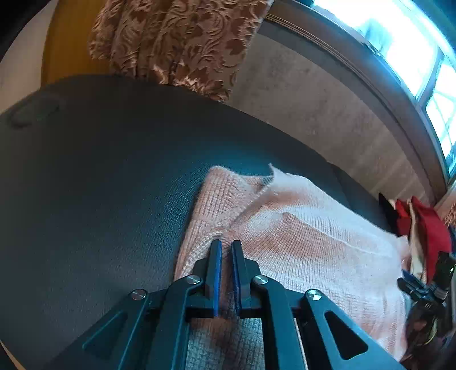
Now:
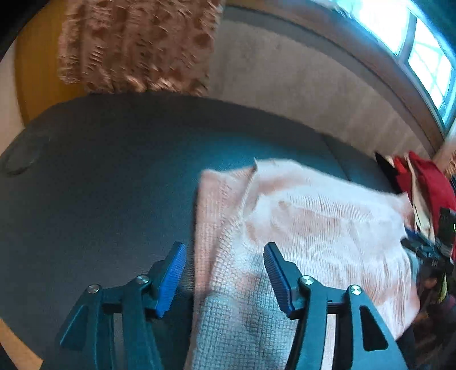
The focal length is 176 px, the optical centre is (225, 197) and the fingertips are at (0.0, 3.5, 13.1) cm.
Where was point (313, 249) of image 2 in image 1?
[311, 272]
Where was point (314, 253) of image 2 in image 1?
[313, 276]
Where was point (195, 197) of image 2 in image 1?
[198, 192]
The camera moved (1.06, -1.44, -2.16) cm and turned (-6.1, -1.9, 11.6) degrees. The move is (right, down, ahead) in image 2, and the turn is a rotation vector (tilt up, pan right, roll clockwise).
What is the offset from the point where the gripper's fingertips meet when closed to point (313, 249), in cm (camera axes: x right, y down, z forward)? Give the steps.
Match in image 1: (311, 272)
Lens distortion: too large to triangulate
Depth by eye ≈ 15.7 cm
Right of the camera ≈ 8.9 cm
Down from the camera ≈ 5.3 cm
Offset = (right, down, depth) - fingertips = (8.9, 5.3, 15.7) - (0.0, 3.5, 13.1) = (8.9, 1.8, 2.6) cm
Between the fingers? no
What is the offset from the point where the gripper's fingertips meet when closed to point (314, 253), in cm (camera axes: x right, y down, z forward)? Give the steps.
Match in image 1: (313, 276)
Lens distortion: too large to triangulate
Depth by eye ≈ 15.5 cm
Right of the camera ≈ 9.0 cm
Down from the camera ≈ 5.6 cm
Offset = (right, down, depth) - fingertips = (9.0, 5.6, 15.5) - (0.0, 3.5, 13.1) = (9.0, 2.1, 2.4) cm
Between the fingers? no
